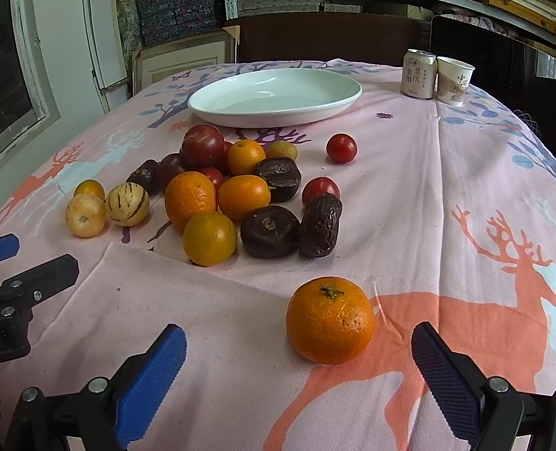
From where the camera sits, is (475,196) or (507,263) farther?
(475,196)

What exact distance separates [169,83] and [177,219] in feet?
1.989

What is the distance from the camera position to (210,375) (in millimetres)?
133

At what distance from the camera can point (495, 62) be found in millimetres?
743

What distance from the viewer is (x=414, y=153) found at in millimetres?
285

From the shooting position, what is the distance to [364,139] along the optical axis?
0.311m

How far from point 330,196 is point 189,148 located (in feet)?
0.436

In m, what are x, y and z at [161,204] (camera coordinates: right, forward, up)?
(-0.112, 0.254, 0.022)

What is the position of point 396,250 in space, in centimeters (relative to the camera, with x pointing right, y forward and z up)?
(8.3, 18.6, -1.7)

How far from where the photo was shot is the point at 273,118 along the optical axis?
30.2 cm

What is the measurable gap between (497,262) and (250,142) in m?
0.235

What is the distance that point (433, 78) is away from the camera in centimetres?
40.2

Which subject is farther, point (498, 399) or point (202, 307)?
point (202, 307)

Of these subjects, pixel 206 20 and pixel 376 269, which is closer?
pixel 376 269

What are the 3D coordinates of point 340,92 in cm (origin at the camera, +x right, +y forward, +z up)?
(9.4, 40.7, 21.4)

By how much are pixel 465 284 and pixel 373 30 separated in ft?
3.993

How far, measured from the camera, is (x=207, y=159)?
23.8cm

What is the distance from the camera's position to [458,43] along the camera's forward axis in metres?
0.777

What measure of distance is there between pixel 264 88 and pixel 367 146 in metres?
0.259

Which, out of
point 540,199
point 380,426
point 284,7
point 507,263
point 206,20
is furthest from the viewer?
point 206,20

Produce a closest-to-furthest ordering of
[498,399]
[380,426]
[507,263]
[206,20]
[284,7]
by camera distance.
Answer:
[498,399], [380,426], [507,263], [284,7], [206,20]

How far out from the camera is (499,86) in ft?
2.604

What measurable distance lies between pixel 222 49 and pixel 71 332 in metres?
1.343
